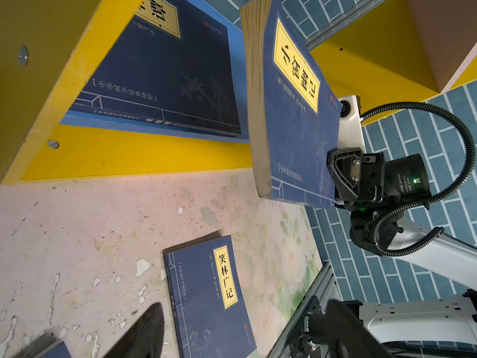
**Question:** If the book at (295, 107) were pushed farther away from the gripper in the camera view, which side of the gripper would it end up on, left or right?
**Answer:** Right.

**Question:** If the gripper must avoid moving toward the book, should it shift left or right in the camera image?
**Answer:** Left.

